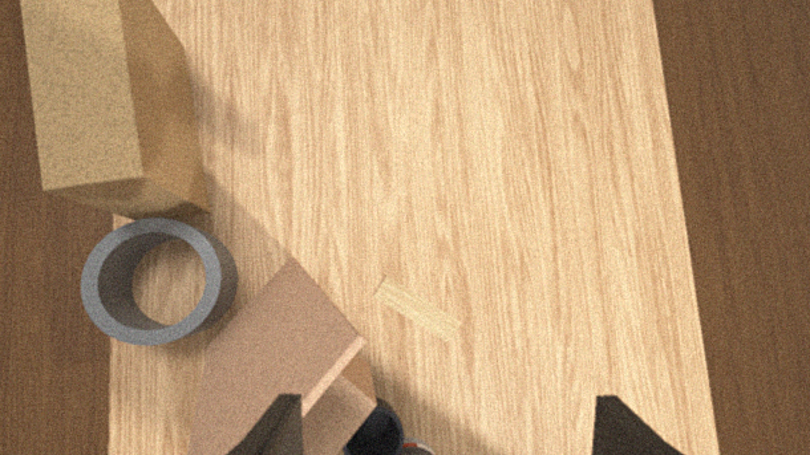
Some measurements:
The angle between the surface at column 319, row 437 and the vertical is 90°.
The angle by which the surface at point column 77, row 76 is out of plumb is 90°.
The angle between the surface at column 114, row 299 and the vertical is 0°.
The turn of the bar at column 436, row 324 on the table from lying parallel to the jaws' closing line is 31°.
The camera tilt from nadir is 11°.
